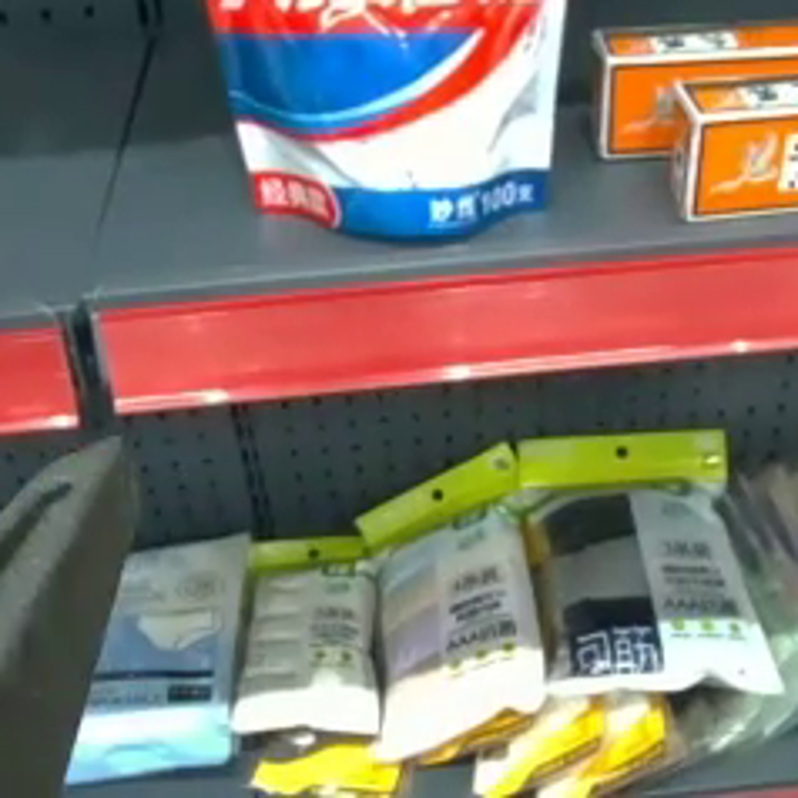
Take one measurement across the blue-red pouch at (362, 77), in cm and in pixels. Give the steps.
Real size ≈ 12.7 cm
Edge pixels: (226, 77), (558, 77)
Size in the image = 558 - 226 = 332 px
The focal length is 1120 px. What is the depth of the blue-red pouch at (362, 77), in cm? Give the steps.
Distance = focal length · real size / size in the image = 1120 · 12.7 / 332 = 42.8 cm
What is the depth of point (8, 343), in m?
0.418
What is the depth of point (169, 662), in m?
0.768
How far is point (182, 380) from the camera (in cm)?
42.5
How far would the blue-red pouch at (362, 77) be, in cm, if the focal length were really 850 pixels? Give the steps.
Distance = focal length · real size / size in the image = 850 · 12.7 / 332 = 32.5 cm
